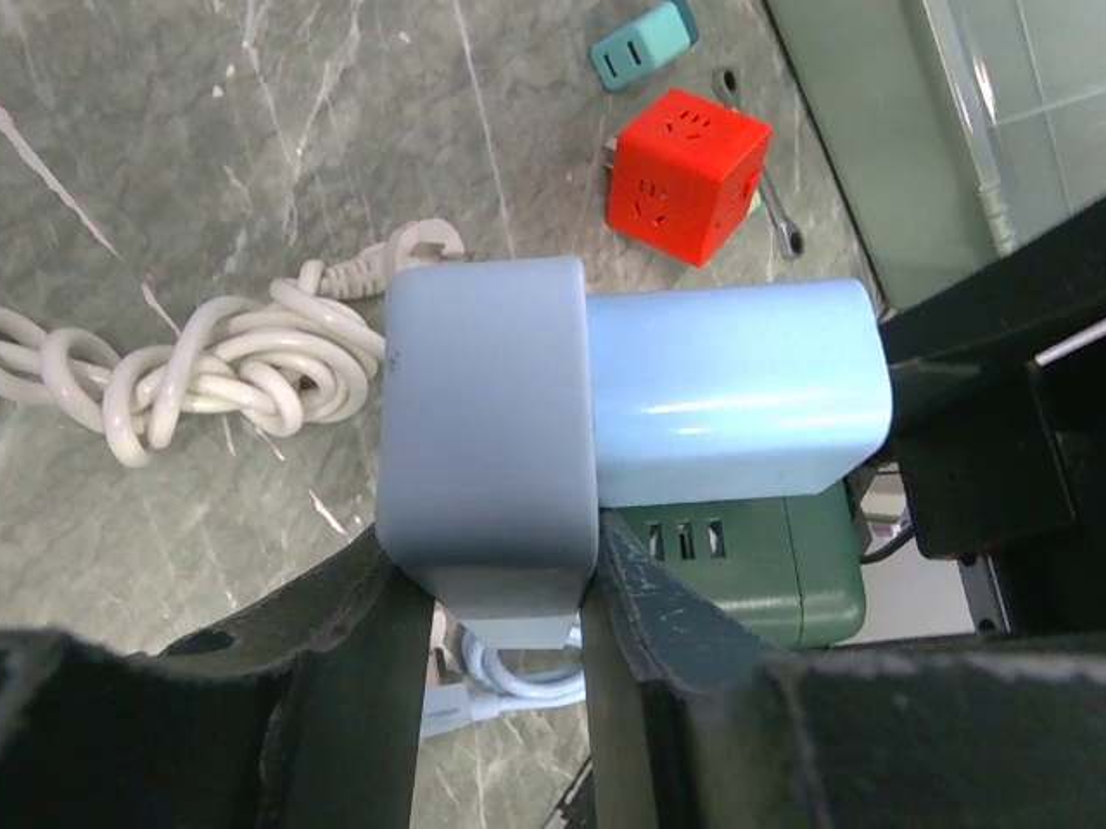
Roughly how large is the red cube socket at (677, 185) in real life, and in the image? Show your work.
True size ≈ 7.7 cm
Opposite edges: (654, 245), (711, 103)
Apparent size = √((711 - 654)² + (245 - 103)²) = 153 px
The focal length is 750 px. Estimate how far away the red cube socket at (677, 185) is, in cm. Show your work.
Depth = focal length × true size / apparent size = 750 × 7.7 / 153 = 37.7 cm
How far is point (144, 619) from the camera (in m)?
0.265
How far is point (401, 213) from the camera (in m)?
0.333
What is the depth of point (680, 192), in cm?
37.2
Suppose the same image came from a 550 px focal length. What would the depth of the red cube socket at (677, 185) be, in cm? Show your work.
Depth = focal length × true size / apparent size = 550 × 7.7 / 153 = 27.7 cm
